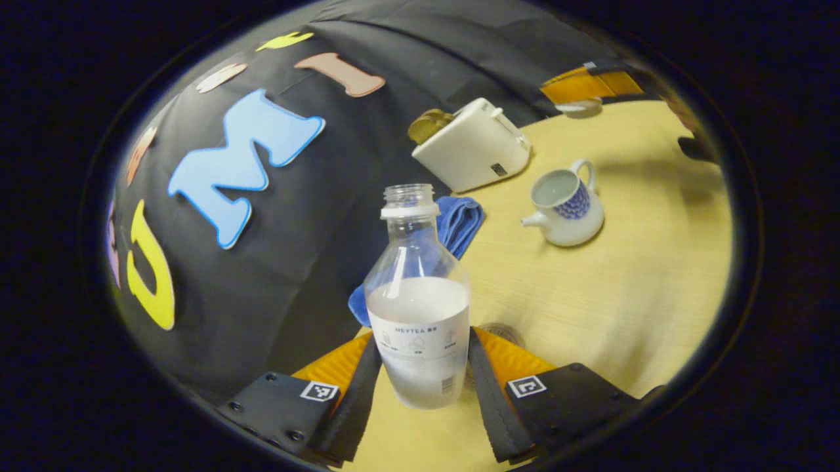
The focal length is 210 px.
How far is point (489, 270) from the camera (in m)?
0.253
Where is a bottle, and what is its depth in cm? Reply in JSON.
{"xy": [415, 280], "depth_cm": 9.7}
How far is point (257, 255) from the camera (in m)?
0.333
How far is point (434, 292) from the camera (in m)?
0.096
